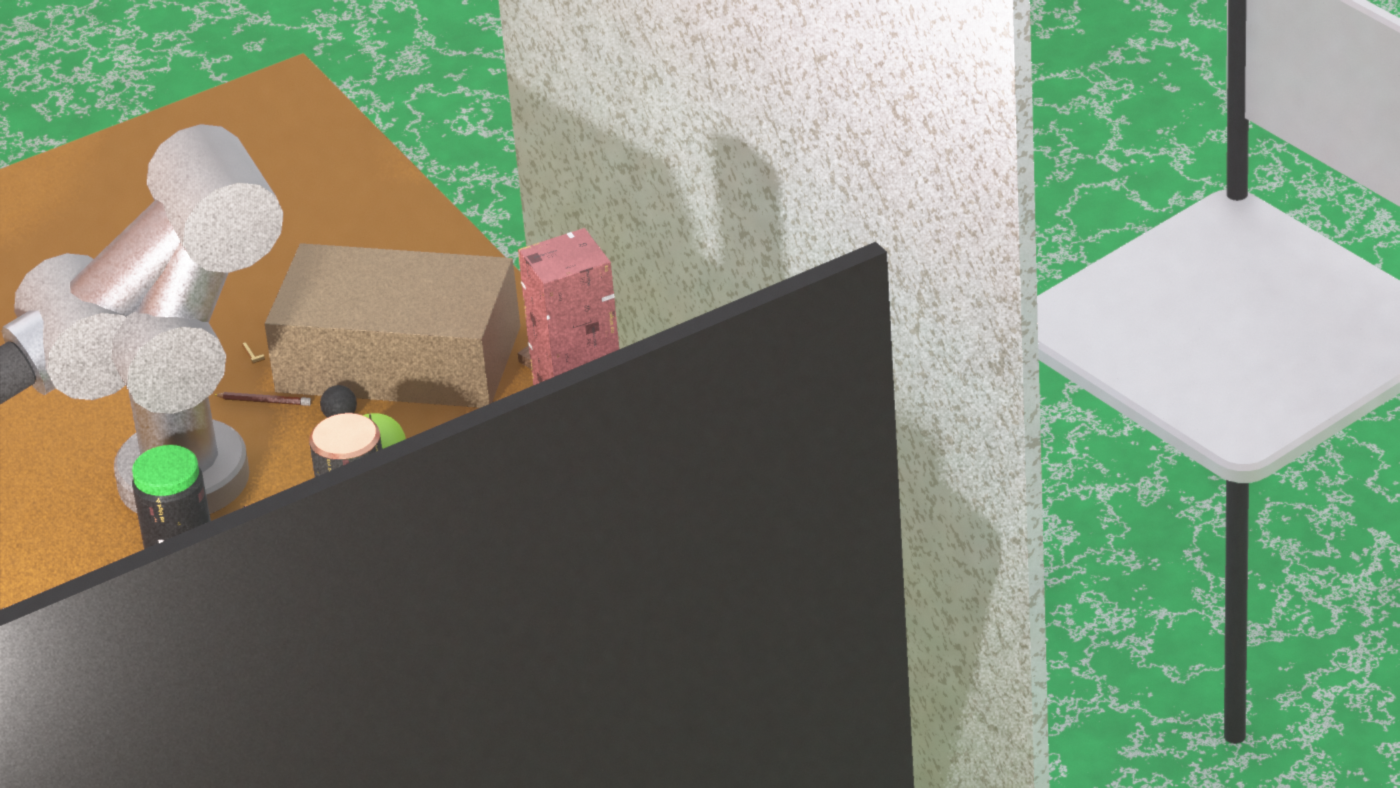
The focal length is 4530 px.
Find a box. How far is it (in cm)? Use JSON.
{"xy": [567, 303], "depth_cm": 478.5}
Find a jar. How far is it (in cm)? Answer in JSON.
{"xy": [168, 493], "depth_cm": 463.7}
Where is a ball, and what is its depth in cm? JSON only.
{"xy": [338, 401], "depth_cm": 487.5}
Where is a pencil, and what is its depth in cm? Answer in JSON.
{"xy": [265, 398], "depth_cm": 493.1}
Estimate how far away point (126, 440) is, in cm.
490.1
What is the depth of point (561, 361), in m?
4.826
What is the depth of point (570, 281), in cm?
476.9
